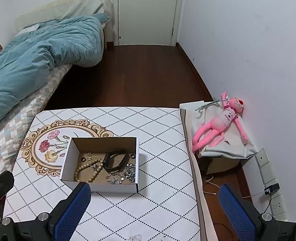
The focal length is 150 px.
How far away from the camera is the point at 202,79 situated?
1.42m

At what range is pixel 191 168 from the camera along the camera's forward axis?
1.331 ft

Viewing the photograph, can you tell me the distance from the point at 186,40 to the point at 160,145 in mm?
1774

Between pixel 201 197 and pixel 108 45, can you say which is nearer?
pixel 201 197

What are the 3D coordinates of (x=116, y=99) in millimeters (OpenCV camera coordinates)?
(-259, -172, 1264)

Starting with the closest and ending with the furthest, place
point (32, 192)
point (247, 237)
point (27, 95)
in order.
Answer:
point (247, 237)
point (32, 192)
point (27, 95)

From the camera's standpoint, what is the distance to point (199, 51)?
4.618 ft

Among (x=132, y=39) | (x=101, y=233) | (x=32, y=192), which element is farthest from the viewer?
(x=132, y=39)

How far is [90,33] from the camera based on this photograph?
116.9 centimetres

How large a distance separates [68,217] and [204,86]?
1.45 meters

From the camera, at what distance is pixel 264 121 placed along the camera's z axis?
60.5 cm

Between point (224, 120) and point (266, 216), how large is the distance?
2.696 feet

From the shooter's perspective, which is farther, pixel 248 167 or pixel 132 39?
pixel 132 39

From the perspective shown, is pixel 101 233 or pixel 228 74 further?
pixel 228 74

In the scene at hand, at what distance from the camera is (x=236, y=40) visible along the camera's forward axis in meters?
0.75

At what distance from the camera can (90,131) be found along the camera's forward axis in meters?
0.47

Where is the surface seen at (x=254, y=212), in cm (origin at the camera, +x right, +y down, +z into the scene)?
(6.0, 5.0, 6.0)

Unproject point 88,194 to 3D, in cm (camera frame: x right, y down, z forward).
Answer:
(-4.4, 5.2, 9.6)

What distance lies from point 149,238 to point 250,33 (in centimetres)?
100.2

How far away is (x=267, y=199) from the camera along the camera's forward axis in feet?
1.70

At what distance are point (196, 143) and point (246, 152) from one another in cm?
30.6

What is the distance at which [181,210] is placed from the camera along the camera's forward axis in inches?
12.38

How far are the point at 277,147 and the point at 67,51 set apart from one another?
3.938 feet
